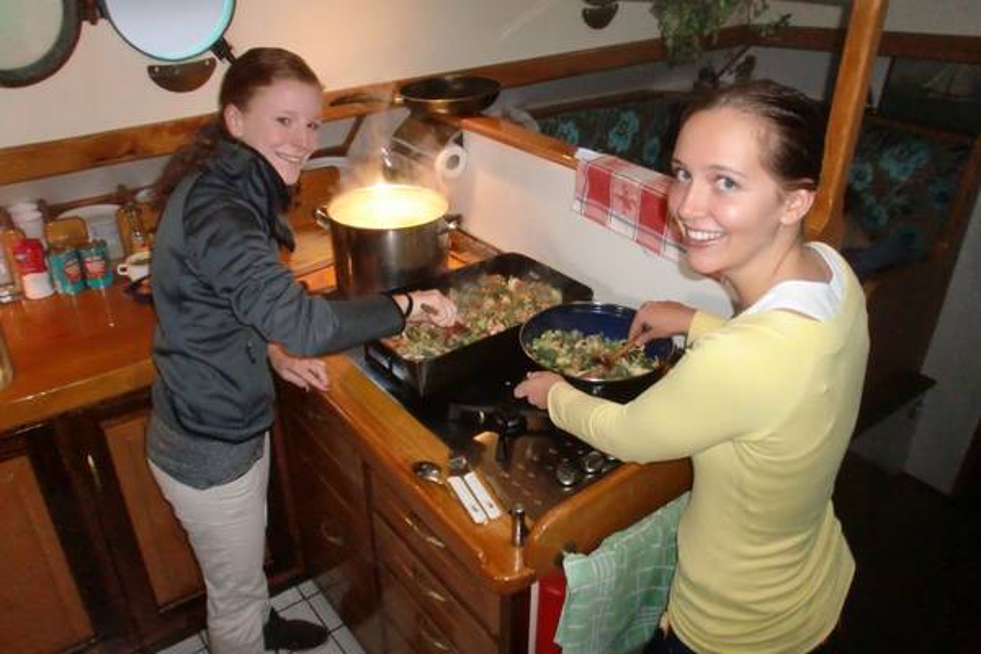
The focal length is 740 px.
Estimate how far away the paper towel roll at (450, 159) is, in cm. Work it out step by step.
Endpoints: (450, 143), (450, 179)
Physical size ≈ 11.0 cm
Apparent size = 179 − 143 = 36 px
Depth = focal length × physical size / apparent size = 740 × 11.0 / 36 = 226.1 cm
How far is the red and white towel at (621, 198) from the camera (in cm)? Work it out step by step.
Endpoints: (577, 148), (676, 261)
Physical size ≈ 37.5 cm
Apparent size = √((676 − 577)² + (261 − 148)²) = 150 px
Depth = focal length × physical size / apparent size = 740 × 37.5 / 150 = 185.0 cm
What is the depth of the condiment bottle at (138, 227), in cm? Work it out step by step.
Endpoints: (132, 201), (141, 251)
Physical size ≈ 16.3 cm
Apparent size = √((141 − 132)² + (251 − 201)²) = 51 px
Depth = focal length × physical size / apparent size = 740 × 16.3 / 51 = 236.5 cm
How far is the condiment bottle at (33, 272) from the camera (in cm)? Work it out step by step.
Endpoints: (25, 237), (38, 299)
Physical size ≈ 18.6 cm
Apparent size = √((38 − 25)² + (299 − 237)²) = 63 px
Depth = focal length × physical size / apparent size = 740 × 18.6 / 63 = 218.5 cm
